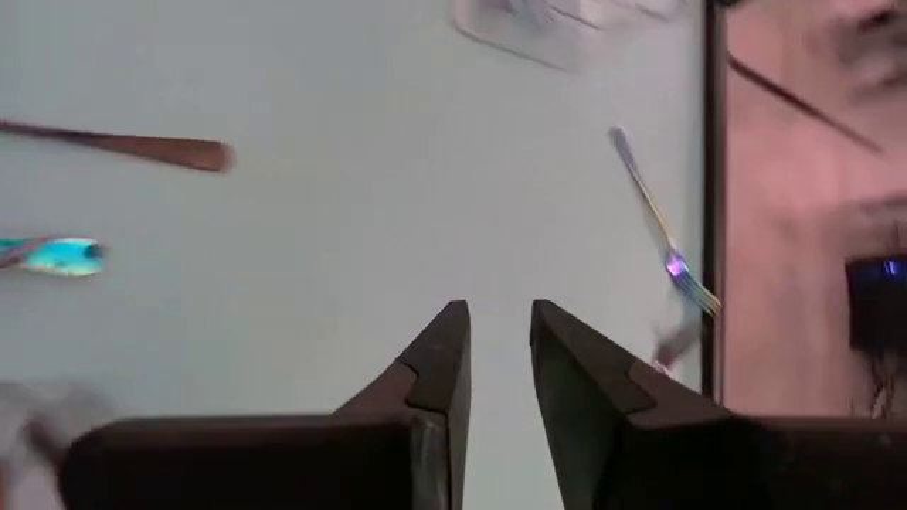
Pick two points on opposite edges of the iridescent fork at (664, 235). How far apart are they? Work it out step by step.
Real size ≈ 20.0 cm
Edges: (612, 142), (707, 312)
Size in pixels = sqrt((707 - 612)^2 + (312 - 142)^2) = 195 px
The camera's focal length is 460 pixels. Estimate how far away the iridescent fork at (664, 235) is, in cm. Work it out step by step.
Distance = focal length * real size / size in pixels = 460 * 20.0 / 195 = 47.2 cm
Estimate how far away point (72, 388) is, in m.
0.244
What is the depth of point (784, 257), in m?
2.081
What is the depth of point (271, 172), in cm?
30.5
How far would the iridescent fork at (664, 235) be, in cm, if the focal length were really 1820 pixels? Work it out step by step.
Distance = focal length * real size / size in pixels = 1820 * 20.0 / 195 = 186.7 cm
